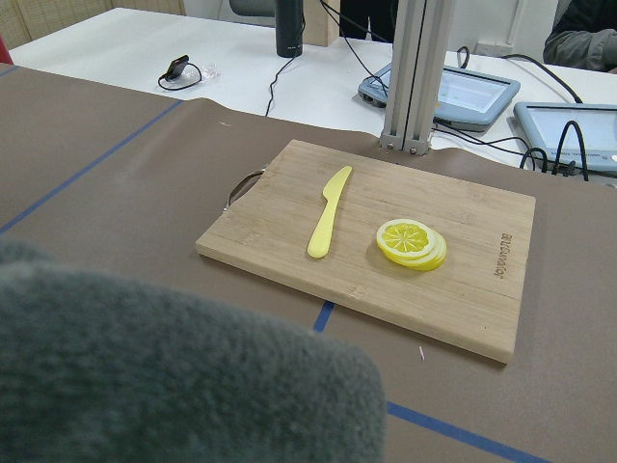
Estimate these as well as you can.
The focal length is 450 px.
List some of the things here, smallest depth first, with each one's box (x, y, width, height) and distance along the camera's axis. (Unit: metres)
gray fuzzy object: [0, 240, 386, 223]; 0.104 m
wooden cutting board: [196, 141, 339, 222]; 0.416 m
yellow lemon slice: [376, 219, 61, 40]; 0.454 m
yellow knife: [308, 166, 44, 93]; 0.464 m
aluminum profile post: [381, 0, 73, 154]; 0.522 m
black cylindrical speaker: [275, 0, 28, 58]; 1.095 m

